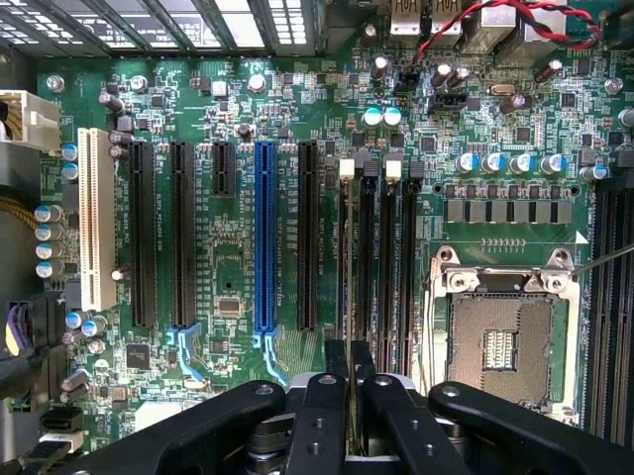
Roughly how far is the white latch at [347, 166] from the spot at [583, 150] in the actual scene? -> roughly 11.7 cm
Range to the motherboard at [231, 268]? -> Roughly 19.6 cm.
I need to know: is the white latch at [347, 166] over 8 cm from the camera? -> yep
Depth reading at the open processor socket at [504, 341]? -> Depth: 19.2 cm.
